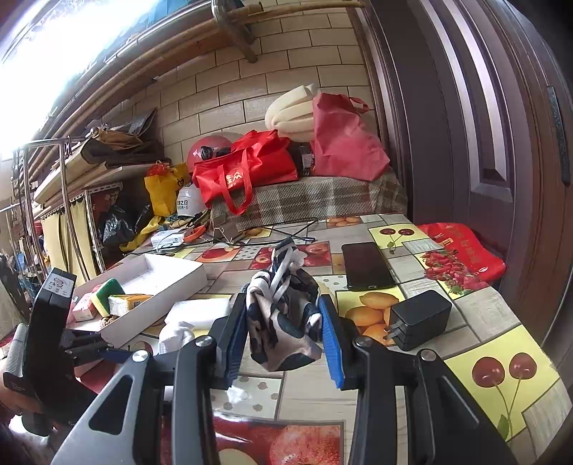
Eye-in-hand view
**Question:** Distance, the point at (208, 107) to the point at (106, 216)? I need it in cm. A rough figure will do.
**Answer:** Roughly 84 centimetres.

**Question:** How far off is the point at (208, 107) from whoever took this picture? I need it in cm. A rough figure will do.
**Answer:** Roughly 101 centimetres.

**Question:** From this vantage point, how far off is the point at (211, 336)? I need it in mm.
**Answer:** Roughly 80 millimetres.

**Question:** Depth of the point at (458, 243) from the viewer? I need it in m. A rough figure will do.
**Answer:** Roughly 0.52 metres.

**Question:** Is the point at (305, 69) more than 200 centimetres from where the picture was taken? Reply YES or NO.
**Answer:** NO.

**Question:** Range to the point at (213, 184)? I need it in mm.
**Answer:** Roughly 782 millimetres.

